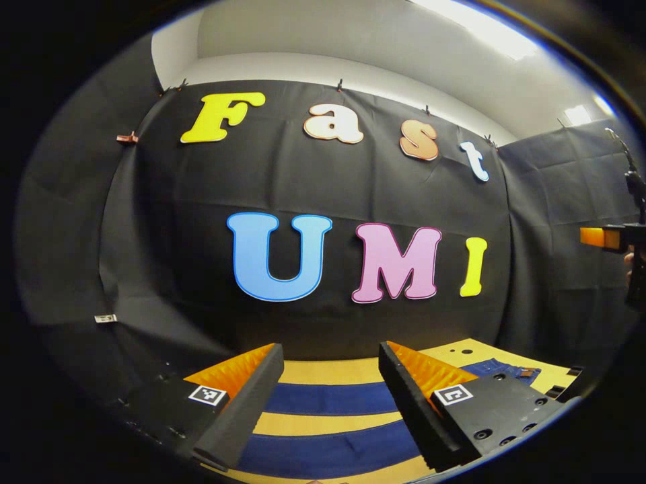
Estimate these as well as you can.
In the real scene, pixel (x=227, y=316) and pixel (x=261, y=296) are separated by 0.165 metres, point to point.
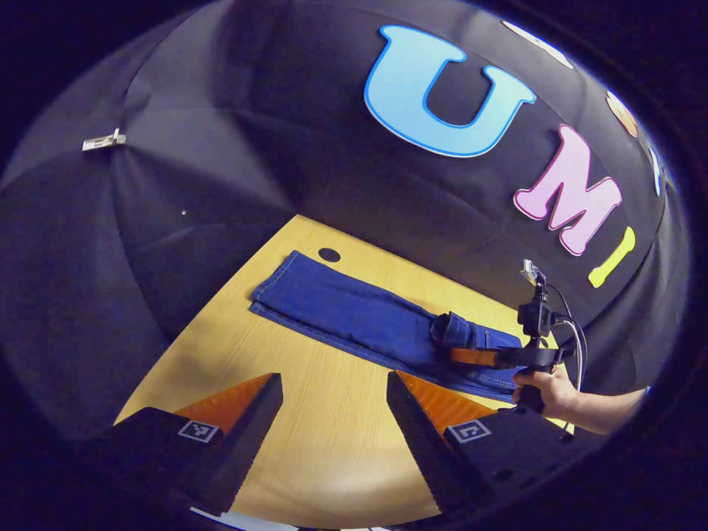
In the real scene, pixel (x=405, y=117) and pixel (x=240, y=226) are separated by 0.479 metres, point to point.
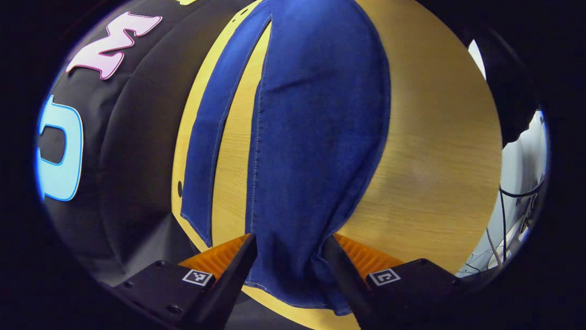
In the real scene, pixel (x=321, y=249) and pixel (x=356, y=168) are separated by 0.093 metres, point to point.
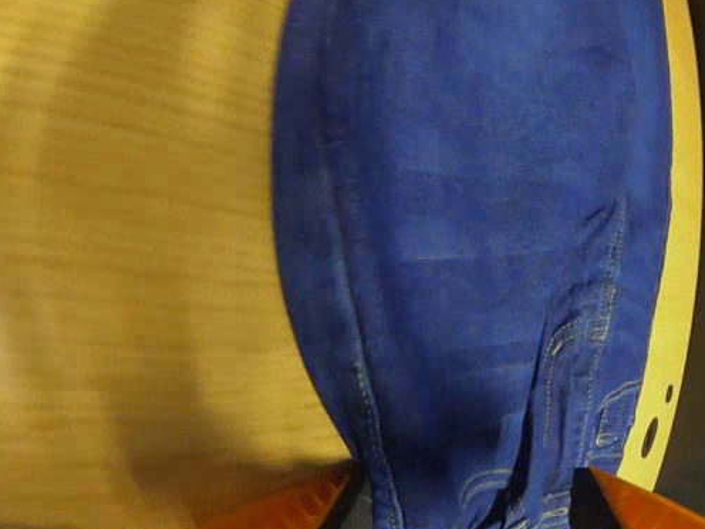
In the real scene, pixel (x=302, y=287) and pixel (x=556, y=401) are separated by 0.144 metres, point to point.
